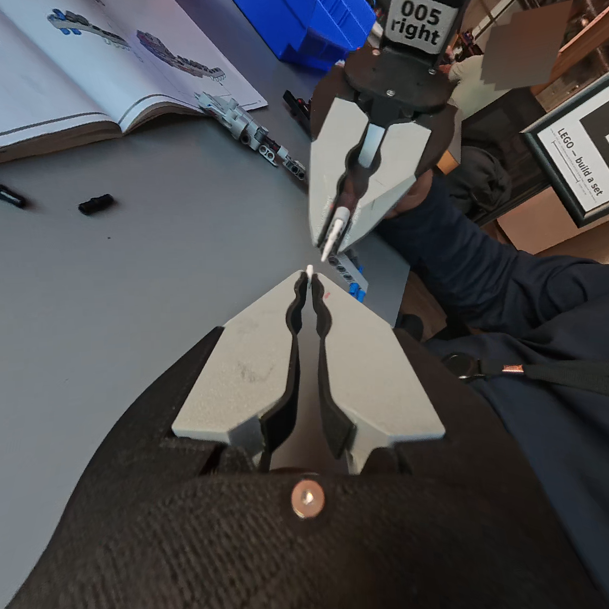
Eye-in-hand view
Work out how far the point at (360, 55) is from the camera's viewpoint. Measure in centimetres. 18.9 cm
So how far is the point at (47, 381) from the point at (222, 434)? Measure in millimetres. 87 mm
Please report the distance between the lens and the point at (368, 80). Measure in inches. 7.1 in
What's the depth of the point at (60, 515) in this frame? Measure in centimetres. 9.5 cm
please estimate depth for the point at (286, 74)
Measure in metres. 0.380 m
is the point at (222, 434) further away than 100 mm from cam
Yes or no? no
